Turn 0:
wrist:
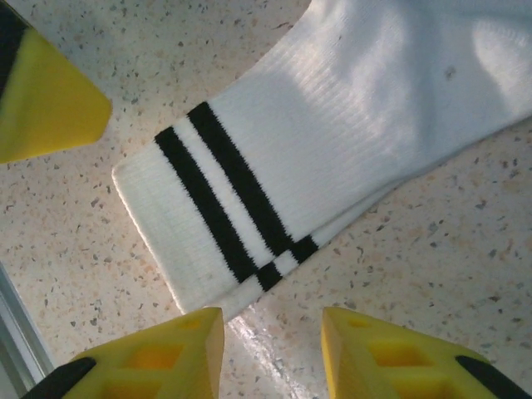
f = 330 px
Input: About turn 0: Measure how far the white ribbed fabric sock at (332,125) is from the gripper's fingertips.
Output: 7.7cm
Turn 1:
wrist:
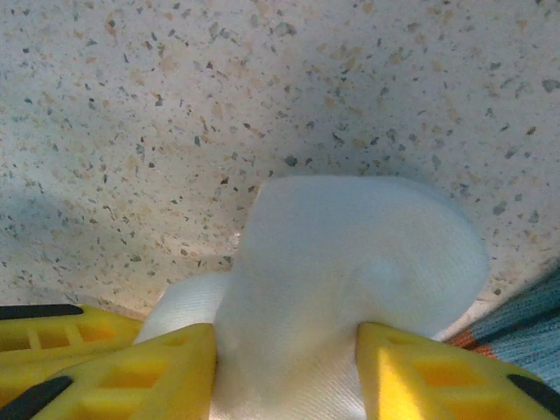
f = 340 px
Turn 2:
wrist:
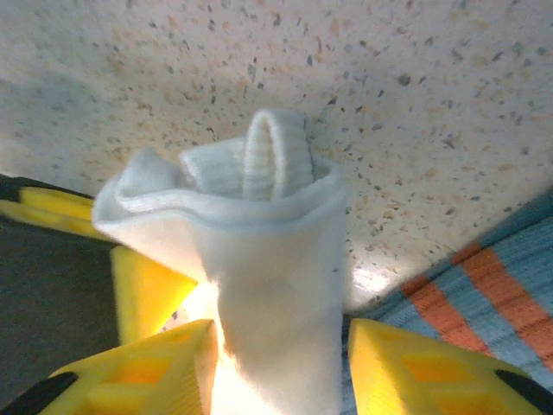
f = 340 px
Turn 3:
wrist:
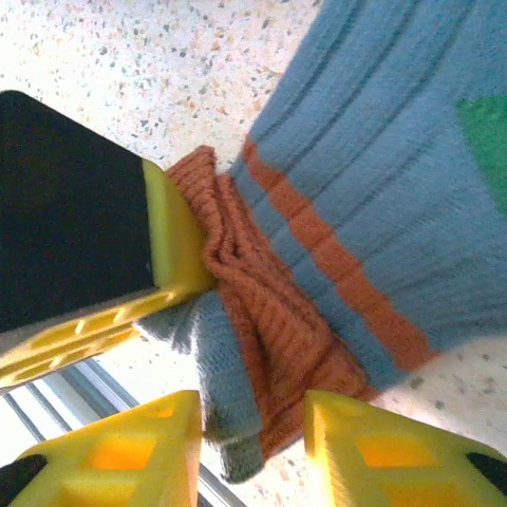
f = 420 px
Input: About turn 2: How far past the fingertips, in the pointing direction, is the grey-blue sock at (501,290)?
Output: 1.3cm
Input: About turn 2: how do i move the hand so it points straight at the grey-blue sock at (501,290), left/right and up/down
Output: 6.7cm right / 0.5cm up
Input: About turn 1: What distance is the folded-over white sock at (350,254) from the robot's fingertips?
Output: 2.9cm
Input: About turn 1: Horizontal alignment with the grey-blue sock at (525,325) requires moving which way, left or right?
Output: right
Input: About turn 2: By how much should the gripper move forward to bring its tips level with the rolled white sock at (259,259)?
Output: 1.1cm
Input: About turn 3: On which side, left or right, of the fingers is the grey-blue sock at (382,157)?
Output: right
